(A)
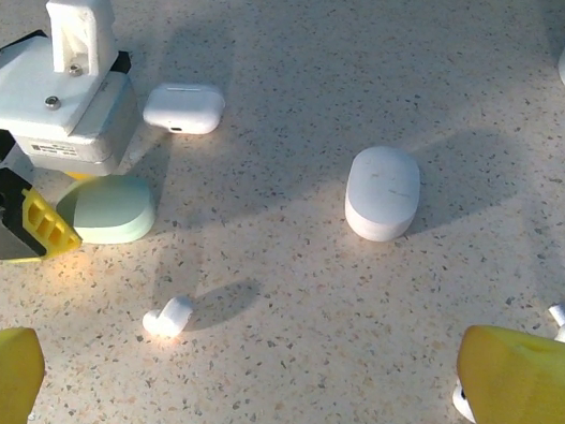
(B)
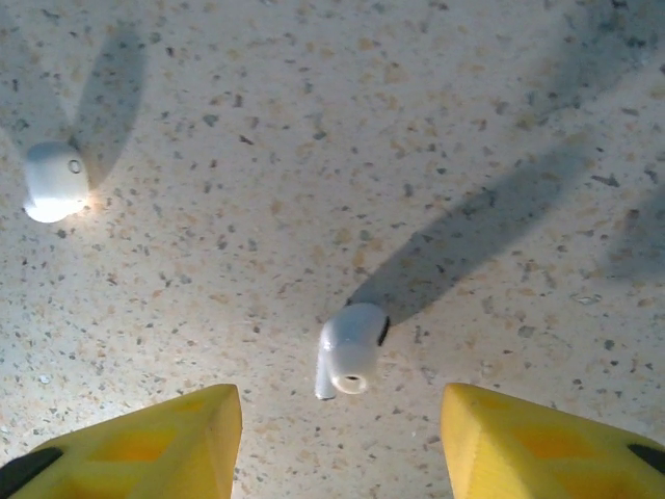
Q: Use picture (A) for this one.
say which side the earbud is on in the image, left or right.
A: Left
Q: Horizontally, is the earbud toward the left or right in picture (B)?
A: Left
